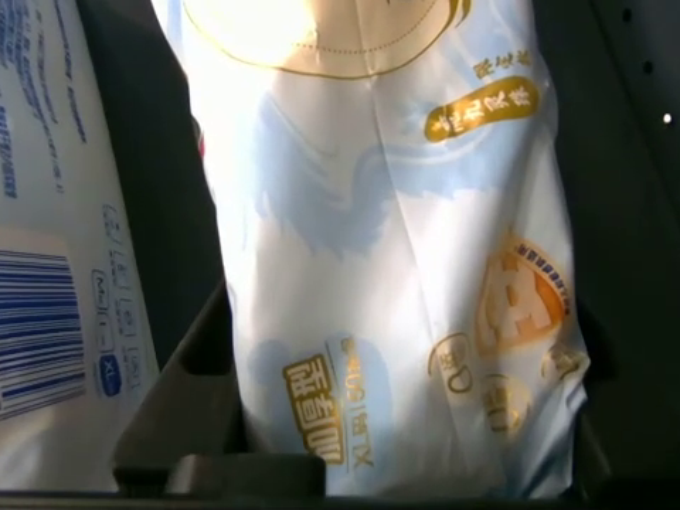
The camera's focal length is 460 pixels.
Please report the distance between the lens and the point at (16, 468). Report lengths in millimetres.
approximately 73 mm
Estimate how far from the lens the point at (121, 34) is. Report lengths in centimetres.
approximately 17.9 cm
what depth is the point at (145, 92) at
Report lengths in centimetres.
approximately 17.7 cm
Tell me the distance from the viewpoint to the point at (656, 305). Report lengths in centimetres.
approximately 19.5 cm
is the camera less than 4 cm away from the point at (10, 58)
no
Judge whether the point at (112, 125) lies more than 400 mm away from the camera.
no
